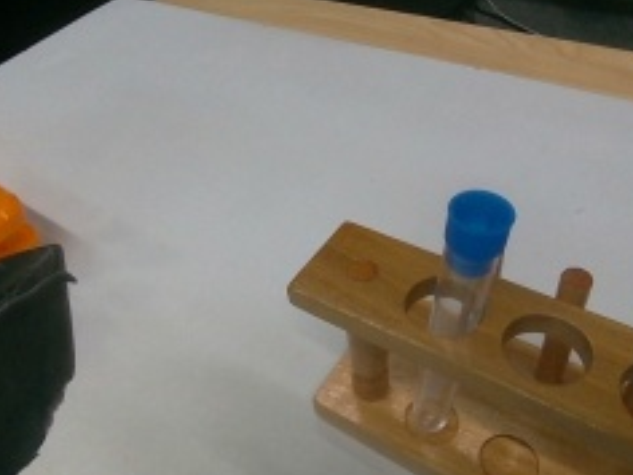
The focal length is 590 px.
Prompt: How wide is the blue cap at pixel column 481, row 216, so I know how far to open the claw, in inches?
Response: 0.6

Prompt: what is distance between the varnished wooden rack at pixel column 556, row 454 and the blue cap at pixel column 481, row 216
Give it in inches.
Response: 4.4

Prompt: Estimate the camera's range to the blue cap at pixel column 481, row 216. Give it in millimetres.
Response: 144

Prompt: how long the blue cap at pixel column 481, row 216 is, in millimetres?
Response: 21

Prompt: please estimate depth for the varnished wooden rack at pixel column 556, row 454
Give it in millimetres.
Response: 203

